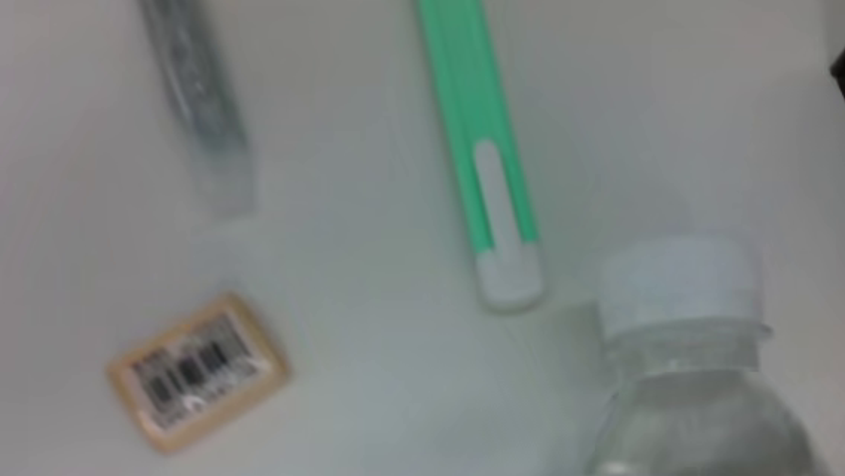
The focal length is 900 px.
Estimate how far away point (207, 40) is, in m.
0.208
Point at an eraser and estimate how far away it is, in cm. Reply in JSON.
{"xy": [198, 372], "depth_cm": 19.3}
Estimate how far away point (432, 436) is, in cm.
20.3
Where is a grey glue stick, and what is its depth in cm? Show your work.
Location: (195, 79)
Edges: (171, 109), (232, 89)
Size in the image = sqrt((232 - 171)**2 + (109 - 89)**2) = 64 px
Real size ~ 1.4 cm
Depth = focal length * real size / size in the image = 900 * 1.4 / 64 = 19.7 cm
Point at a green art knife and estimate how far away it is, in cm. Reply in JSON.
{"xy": [478, 142], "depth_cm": 20.9}
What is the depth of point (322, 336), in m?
0.206
